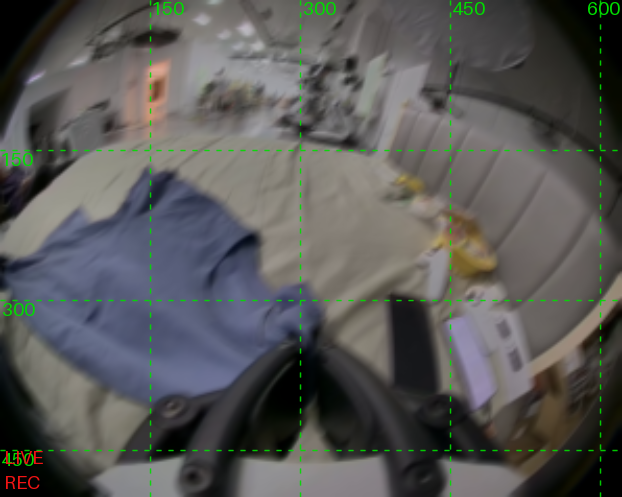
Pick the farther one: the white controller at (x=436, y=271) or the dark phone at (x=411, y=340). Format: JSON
{"value": "white controller"}

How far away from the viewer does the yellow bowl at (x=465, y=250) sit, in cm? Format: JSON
{"value_cm": 30.6}

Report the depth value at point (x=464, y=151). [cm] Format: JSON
{"value_cm": 43.4}

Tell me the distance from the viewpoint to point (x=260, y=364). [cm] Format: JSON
{"value_cm": 6.9}

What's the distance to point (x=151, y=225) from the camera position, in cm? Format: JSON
{"value_cm": 25.2}

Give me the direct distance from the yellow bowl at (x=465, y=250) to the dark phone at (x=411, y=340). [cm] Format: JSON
{"value_cm": 24.2}

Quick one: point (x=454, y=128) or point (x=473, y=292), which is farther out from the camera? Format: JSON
{"value": "point (x=454, y=128)"}

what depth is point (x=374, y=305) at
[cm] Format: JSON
{"value_cm": 24.1}

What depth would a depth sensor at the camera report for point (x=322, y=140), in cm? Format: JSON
{"value_cm": 241.4}

